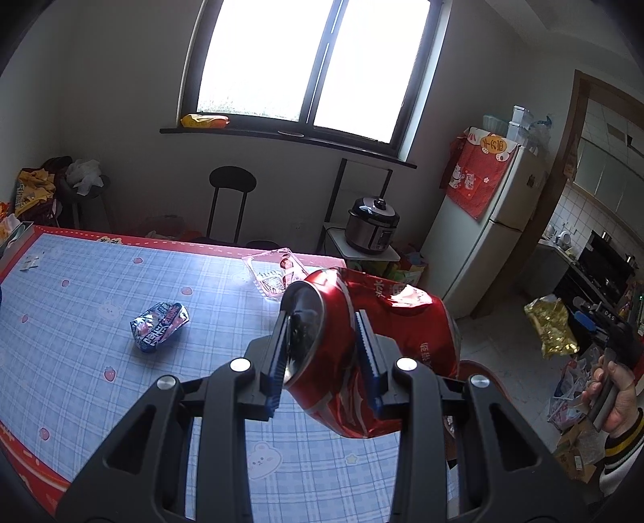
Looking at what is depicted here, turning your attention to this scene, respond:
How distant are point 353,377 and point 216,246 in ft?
2.04

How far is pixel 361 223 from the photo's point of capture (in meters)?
1.31

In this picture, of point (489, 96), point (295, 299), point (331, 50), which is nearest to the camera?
point (295, 299)

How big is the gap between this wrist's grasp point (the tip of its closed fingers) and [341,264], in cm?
57.9

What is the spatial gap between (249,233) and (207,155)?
566mm

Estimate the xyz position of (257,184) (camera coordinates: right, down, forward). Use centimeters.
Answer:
(-37.1, -42.3, 134.1)

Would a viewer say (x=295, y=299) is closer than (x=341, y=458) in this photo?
Yes

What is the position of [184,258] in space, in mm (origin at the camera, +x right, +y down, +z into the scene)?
(-349, 2, 560)

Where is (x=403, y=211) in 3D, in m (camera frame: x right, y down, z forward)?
(0.610, -0.353, 1.768)

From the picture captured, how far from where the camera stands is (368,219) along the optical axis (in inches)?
50.33

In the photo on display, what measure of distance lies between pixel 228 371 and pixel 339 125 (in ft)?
5.33

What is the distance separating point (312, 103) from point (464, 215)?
1.20m

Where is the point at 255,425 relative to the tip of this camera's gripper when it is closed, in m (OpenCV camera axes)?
(-0.099, 0.215, 0.169)

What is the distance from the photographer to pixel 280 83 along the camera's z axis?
45.25 inches

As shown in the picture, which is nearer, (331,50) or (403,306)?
(403,306)

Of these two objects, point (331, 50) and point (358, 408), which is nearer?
point (358, 408)

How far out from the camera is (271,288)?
1.781ft

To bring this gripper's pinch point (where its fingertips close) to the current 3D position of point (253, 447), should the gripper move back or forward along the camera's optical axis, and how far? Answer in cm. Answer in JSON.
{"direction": "forward", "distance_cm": 13.8}

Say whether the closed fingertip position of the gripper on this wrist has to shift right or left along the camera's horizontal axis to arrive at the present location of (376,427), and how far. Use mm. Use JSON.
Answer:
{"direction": "right", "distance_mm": 25}

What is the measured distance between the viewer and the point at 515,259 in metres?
1.50

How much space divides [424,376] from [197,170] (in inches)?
55.46

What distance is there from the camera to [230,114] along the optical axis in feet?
3.76

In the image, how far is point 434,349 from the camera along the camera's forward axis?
0.365 feet

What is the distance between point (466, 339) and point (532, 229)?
1.01 m

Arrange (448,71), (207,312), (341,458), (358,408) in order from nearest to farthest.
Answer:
(358,408) < (341,458) < (207,312) < (448,71)

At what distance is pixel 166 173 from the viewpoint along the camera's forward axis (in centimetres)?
110.7

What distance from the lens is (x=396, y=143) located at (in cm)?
158.2
